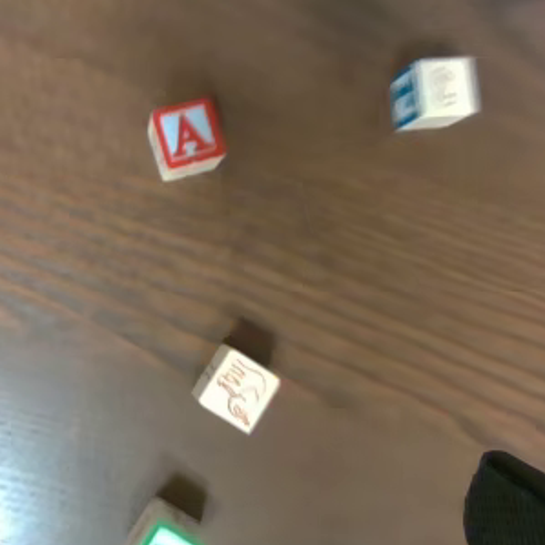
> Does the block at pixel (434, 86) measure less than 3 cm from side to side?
No
